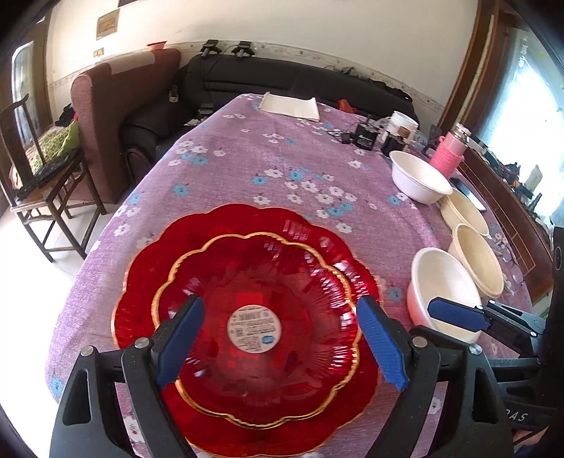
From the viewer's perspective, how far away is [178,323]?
0.082m

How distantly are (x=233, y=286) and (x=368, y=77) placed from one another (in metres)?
1.904

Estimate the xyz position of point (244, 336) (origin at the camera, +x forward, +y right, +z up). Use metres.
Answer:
(0.165, -0.030, -0.082)

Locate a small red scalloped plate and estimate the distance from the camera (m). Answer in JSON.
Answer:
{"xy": [282, 274], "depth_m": 0.205}

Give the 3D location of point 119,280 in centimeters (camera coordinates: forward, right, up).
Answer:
(16.2, -15.4, -4.2)

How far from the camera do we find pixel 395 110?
4.214ft

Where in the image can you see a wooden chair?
[47,186]

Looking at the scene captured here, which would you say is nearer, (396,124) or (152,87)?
(396,124)

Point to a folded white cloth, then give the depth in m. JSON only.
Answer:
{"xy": [290, 105], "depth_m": 0.589}

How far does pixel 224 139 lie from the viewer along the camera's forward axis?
0.361 meters

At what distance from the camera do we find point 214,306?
0.176 metres

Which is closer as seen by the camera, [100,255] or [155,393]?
[155,393]

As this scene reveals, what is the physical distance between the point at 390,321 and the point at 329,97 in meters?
1.590

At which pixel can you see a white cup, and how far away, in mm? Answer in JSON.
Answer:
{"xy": [403, 123], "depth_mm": 481}

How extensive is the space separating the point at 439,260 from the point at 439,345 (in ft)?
0.576

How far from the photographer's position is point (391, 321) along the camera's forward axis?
8.3cm

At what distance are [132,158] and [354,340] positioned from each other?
145.3 centimetres

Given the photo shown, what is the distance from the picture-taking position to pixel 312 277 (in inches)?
7.84

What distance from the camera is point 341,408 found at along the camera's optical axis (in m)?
0.107

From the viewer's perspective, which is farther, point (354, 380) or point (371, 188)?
point (371, 188)

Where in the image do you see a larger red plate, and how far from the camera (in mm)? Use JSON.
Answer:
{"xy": [148, 281], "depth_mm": 143}

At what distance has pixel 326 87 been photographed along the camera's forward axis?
1235 mm

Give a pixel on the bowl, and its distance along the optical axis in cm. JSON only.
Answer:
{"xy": [441, 278], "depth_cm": 23.1}
